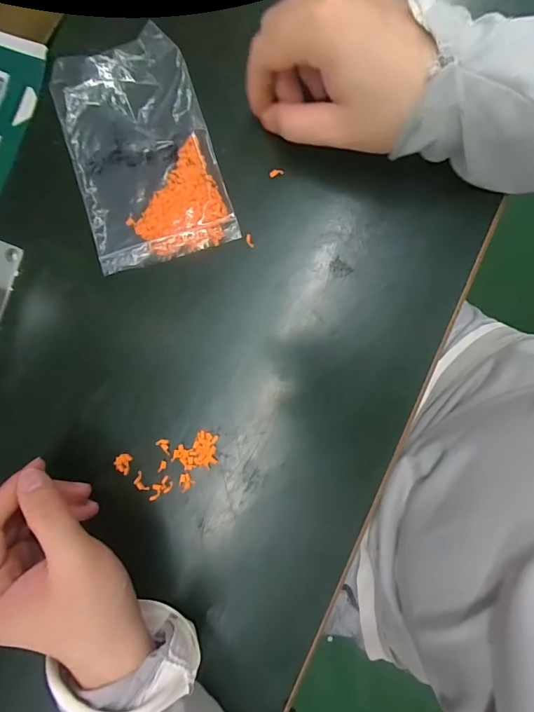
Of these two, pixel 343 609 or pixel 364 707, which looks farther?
pixel 364 707

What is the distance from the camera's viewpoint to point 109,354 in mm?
305

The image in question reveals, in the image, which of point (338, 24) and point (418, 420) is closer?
point (338, 24)

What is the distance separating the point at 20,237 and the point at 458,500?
15.30 inches

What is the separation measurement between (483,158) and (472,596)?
292 mm

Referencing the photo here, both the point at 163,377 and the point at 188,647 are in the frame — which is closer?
the point at 188,647

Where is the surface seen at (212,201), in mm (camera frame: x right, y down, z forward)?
(-37, -106, 277)

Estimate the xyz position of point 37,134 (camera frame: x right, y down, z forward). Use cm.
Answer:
(-16.8, -16.3, 29.7)

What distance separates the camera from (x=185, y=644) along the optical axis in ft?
0.849

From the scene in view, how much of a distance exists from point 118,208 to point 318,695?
127.4 cm

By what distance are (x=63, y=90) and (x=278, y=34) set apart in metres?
0.161

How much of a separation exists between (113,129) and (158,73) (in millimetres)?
50

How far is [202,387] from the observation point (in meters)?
0.415

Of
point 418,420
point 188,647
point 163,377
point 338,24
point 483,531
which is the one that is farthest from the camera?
point 418,420

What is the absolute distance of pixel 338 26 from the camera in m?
0.196

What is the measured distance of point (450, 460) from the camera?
1.128 feet

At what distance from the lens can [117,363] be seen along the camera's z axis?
1.023 feet

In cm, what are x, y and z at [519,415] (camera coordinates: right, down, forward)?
(20.6, 4.9, 32.9)

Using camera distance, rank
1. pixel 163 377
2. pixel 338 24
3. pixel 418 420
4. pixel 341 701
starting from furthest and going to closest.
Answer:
1. pixel 341 701
2. pixel 418 420
3. pixel 163 377
4. pixel 338 24

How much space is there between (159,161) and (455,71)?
18.7cm

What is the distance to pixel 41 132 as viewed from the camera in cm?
29.6

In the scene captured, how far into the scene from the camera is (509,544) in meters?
0.280

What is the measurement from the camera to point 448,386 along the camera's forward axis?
42.0 cm
